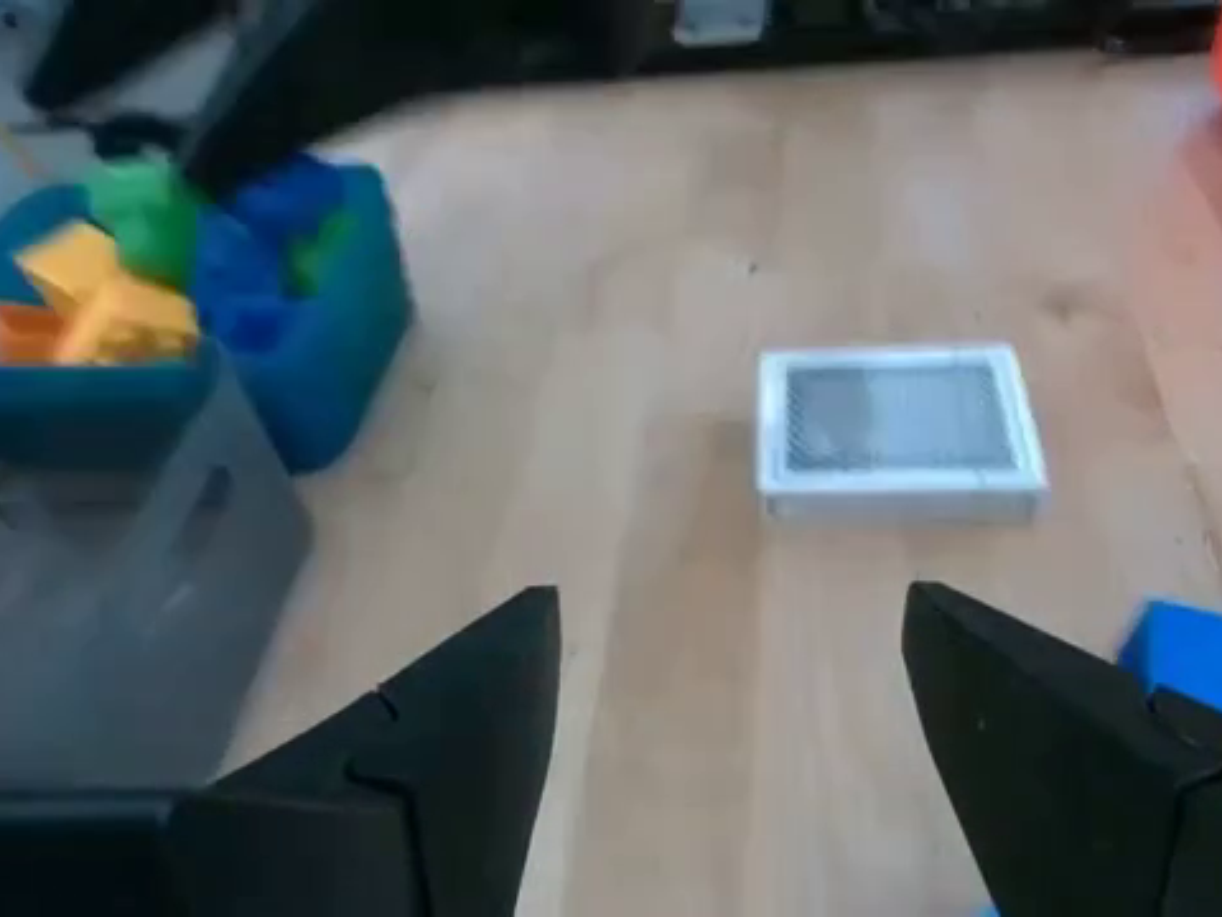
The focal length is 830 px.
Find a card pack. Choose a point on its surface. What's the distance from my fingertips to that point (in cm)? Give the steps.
Where the fingertips would meet: pixel (727, 610), depth ≈ 11.0 cm
Card pack: pixel (894, 426), depth ≈ 28.1 cm
Forward = object depth − fingertip depth = 28.1 − 11.0 = 17.1 cm
Right of the fingertips ≈ 7.3 cm
Down from the fingertips ≈ -3.3 cm
Straight-line distance = √(forward² + right² + down²) = √(17.1² + 7.3² + (-3.3)²) = 18.9 cm
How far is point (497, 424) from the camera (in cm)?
33.3
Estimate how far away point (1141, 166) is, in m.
0.38
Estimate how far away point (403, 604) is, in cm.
28.3
